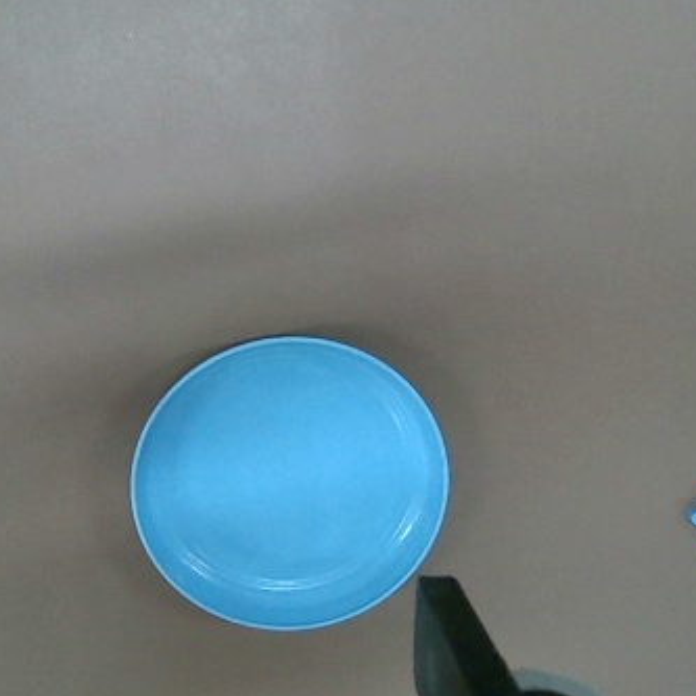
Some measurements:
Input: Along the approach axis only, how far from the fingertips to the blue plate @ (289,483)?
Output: 35.2cm
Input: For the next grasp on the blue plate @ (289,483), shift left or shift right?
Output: Right
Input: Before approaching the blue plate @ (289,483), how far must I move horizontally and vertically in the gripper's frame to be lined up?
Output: Right: 4.8cm; down: 9.4cm
